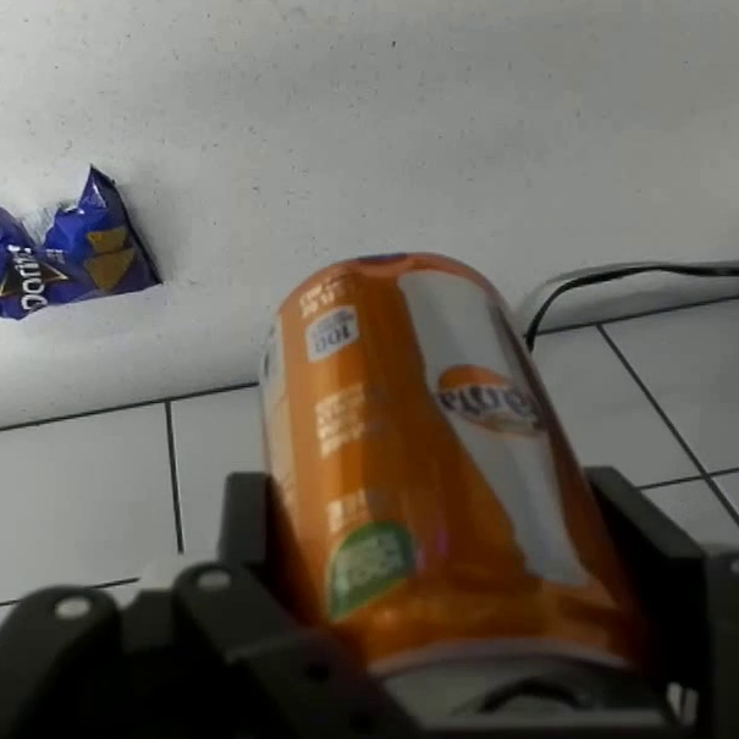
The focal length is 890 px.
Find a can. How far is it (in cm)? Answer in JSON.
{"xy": [434, 457], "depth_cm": 13.5}
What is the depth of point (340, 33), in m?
0.626
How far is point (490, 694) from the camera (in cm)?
11.4
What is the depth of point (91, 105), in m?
0.636
